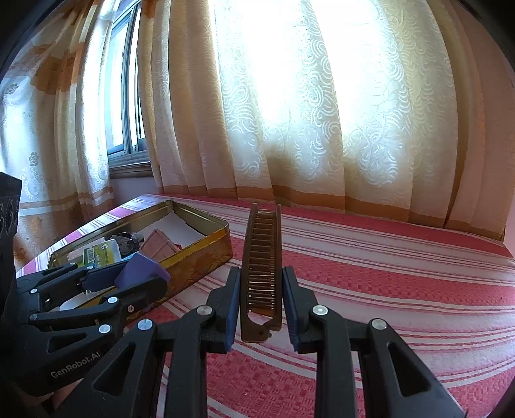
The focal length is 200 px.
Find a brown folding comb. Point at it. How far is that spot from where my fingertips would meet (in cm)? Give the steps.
Where the fingertips would meet: at (261, 275), depth ~ 12.9 cm
Brown folding comb: at (261, 264), depth ~ 11.9 cm
Ahead = object depth - fingertip depth = 11.9 - 12.9 = -1.0 cm
Right of the fingertips ~ 0.0 cm
Down from the fingertips ~ -1.0 cm
Distance = sqrt(ahead**2 + right**2 + down**2) = sqrt((-1.0)**2 + 0.0**2 + (-1.0)**2) = 1.4 cm
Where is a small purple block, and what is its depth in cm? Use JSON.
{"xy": [140, 267], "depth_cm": 13.4}
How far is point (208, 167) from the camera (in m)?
0.478
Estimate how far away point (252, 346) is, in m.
0.157
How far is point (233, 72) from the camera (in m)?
0.324
